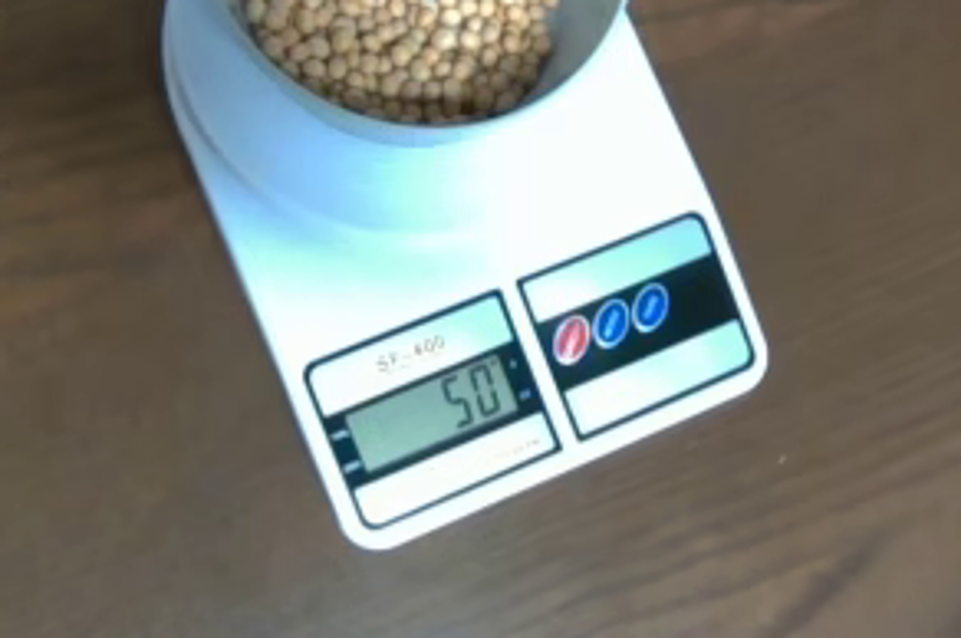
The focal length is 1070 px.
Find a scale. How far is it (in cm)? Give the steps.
Pixel: (488, 274)
Opposite edges: (213, 205), (634, 37)
Size in pixels = √((634 - 213)² + (205 - 37)²) = 453 px
Real size ≈ 15.0 cm
Depth = focal length · real size / size in pixels = 1070 · 15.0 / 453 = 35.4 cm
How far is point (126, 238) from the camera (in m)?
0.346
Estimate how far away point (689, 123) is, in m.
0.382
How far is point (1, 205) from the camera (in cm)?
34.2
